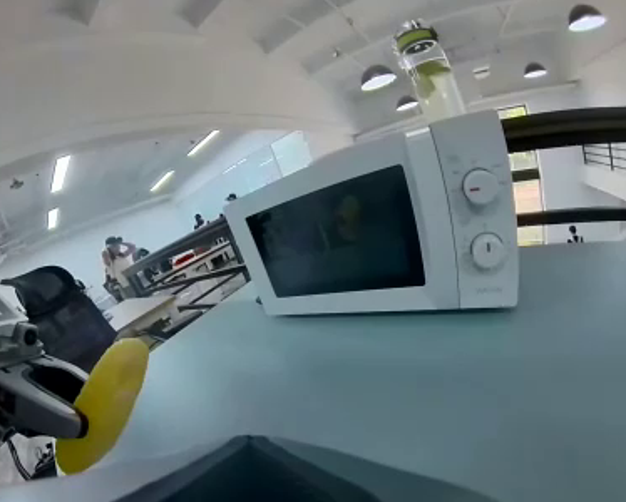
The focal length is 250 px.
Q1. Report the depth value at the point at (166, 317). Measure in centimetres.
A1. approximately 116.7 centimetres

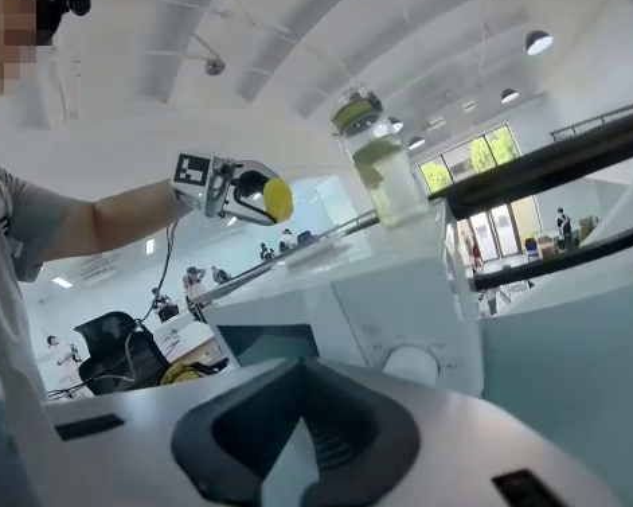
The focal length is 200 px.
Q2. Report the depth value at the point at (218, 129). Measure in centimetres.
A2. approximately 255.2 centimetres

